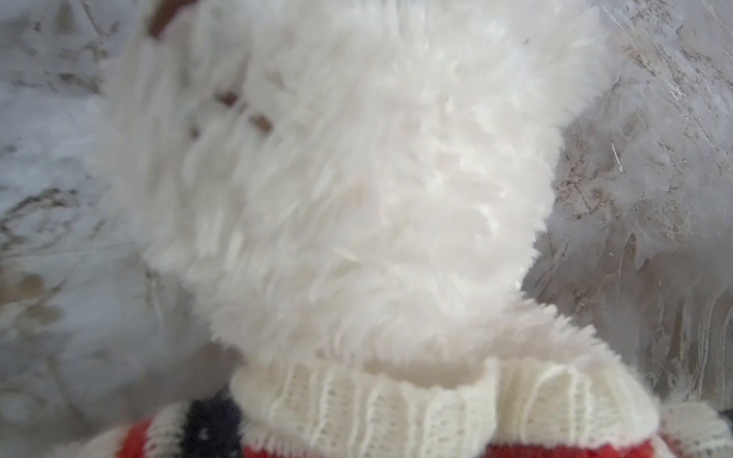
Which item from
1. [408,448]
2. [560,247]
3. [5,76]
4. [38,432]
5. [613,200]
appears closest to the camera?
[408,448]

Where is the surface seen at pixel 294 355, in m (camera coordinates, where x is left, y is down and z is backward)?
(0.013, 0.023, -0.079)

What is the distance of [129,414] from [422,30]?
125 mm

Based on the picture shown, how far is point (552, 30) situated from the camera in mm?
100

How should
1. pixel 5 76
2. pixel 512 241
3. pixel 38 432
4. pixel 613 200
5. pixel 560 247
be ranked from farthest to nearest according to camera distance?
pixel 613 200 → pixel 560 247 → pixel 5 76 → pixel 38 432 → pixel 512 241

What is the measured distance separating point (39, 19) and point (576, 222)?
234 millimetres

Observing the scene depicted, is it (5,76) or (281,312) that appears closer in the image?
(281,312)

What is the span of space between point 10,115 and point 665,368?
29.5cm

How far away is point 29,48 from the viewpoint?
154 mm

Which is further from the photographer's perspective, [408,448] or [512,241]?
[512,241]

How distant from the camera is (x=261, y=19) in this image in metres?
0.079

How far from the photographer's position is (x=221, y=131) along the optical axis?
78 mm

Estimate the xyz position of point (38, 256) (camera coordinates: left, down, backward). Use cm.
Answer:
(9.4, 0.9, -13.3)

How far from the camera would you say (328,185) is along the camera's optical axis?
0.076m

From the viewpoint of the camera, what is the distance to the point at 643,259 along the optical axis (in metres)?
0.221

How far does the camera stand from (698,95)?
30.4 cm

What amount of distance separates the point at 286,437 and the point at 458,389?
33mm

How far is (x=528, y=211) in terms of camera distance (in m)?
0.090

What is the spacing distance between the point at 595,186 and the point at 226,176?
21.8 centimetres

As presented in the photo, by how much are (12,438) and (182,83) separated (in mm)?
103

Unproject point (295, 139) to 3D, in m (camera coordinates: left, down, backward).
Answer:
(0.012, -0.014, -0.076)

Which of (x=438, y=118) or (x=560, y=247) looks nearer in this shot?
(x=438, y=118)

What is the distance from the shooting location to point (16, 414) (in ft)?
0.388
